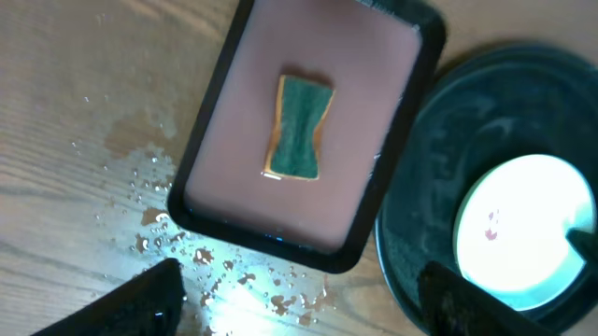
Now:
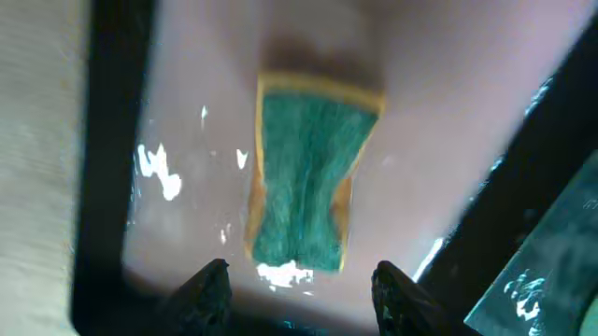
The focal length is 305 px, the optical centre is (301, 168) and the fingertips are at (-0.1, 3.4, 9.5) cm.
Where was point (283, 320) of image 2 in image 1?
[273, 230]
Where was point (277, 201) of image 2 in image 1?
[287, 132]
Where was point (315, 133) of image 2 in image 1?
[306, 99]
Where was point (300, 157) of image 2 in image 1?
[299, 109]
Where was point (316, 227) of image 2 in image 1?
[305, 148]
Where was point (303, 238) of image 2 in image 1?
[298, 156]
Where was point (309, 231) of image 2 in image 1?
[302, 152]
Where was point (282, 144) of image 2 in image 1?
[292, 103]
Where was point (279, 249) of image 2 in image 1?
[286, 161]
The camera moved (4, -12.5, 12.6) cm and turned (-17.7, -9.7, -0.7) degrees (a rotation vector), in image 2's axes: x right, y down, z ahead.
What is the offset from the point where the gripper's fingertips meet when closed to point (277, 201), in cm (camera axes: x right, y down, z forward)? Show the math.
In image 1: (287, 132)
Lens distortion: small
Without the rotation = (287, 132) rotated by (17.7, 9.7, 0.7) degrees = (341, 29)
Disparity in y = 29 - 201 = -172 px
Pixels from centre = 29 - 168 = -139 px
Depth = (focal length · move down - pixels from centre · move ahead) / disparity = (305 · (-12.5) - (-139) · 12.6) / (-172) = (-3812.5 - (-1751.4)) / (-172) = -2061.1 / (-172) = 12.0 cm
Right of the camera = (x - centre x) · depth / focal length = (277 - 301) · 12.0 / 305 = -0.9 cm
Down from the camera = (y - centre y) · depth / focal length = (201 - 168) · 12.0 / 305 = 1.3 cm
Offset = (right, down, depth) - fingertips = (-0.9, 1.3, 12.0) - (-0.1, 3.4, 9.5) = (-0.8, -2.1, 2.5) cm
Between the fingers? no
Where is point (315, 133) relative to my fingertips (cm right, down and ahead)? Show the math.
In image 1: (306, 99)
Lens distortion: small
Without the rotation = (306, 99) rotated by (17.7, 9.7, 0.7) degrees = (365, -14)
Disparity in y = -14 - 133 = -147 px
Pixels from centre = -14 - 168 = -182 px
Depth = (focal length · move down - pixels from centre · move ahead) / disparity = (305 · (-12.5) - (-182) · 12.6) / (-147) = (-3812.5 - (-2293.2)) / (-147) = -1519.3 / (-147) = 10.3 cm
Right of the camera = (x - centre x) · depth / focal length = (315 - 301) · 10.3 / 305 = 0.5 cm
Down from the camera = (y - centre y) · depth / focal length = (133 - 168) · 10.3 / 305 = -1.2 cm
Offset = (right, down, depth) - fingertips = (0.5, -1.2, 10.3) - (-0.1, 3.4, 9.5) = (0.6, -4.6, 0.8) cm
Between the fingers? no
